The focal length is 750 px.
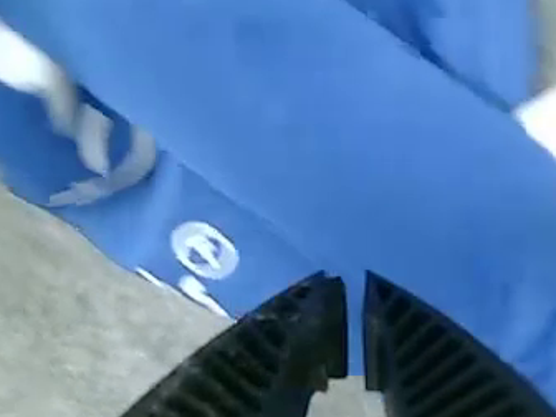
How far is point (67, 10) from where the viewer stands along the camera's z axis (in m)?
0.156

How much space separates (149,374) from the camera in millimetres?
216

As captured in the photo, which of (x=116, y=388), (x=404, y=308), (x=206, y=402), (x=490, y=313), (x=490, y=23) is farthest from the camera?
(x=116, y=388)

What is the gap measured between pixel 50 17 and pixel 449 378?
10.7 centimetres

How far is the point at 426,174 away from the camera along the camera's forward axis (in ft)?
0.520

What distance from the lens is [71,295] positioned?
0.205m

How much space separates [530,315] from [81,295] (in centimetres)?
11.5

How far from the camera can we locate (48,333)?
21.4cm

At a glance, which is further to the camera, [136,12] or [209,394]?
[136,12]

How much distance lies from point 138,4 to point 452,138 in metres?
0.069

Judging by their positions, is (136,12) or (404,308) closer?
(404,308)

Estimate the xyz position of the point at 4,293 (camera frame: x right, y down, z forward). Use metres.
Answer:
(-0.072, 0.023, 0.209)

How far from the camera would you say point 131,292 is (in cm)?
20.1

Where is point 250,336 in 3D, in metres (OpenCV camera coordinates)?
(-0.004, 0.020, 0.118)

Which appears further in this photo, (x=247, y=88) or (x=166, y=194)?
(x=166, y=194)

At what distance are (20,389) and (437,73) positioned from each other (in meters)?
0.154

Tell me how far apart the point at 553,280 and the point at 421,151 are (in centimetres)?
4.3

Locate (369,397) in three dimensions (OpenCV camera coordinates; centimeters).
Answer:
(2.5, 5.2, 20.5)

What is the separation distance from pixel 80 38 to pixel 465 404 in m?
0.106

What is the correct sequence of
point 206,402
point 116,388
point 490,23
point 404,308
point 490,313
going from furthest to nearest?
point 116,388
point 490,313
point 490,23
point 404,308
point 206,402

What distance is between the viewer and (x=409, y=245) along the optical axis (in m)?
0.165

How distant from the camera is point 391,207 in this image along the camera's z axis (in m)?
0.162

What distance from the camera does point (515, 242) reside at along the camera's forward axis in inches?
6.38
